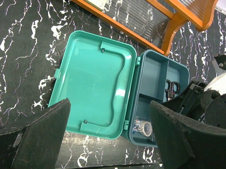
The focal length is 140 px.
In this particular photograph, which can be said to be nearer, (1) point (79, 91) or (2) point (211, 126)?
(2) point (211, 126)

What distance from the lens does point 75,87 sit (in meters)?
0.30

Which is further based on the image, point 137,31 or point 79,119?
point 137,31

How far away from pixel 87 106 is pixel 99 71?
0.280 feet

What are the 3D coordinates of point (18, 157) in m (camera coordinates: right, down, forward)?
(-0.046, 0.036, 0.068)

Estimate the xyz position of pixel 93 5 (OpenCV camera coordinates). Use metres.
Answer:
(-0.048, -0.227, 0.390)

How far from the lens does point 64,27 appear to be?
383mm

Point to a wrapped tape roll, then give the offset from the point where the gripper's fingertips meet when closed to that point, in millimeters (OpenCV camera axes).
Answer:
(145,127), offset (79, 76, 159)

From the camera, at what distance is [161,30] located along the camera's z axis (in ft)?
1.71

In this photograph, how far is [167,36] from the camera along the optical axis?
1.652 ft

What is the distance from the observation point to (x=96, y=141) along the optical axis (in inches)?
15.11

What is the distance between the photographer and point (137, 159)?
42.7 cm

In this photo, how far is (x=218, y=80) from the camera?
0.684 feet

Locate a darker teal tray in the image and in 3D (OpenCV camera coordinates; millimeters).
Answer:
(153, 75), at (110, -24, 352)

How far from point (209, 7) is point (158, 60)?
21.0cm

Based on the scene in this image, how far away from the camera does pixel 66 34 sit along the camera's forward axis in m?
0.38

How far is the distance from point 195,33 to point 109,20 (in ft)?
1.40

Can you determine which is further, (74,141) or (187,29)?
(187,29)

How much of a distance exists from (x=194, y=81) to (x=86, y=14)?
34.8 centimetres
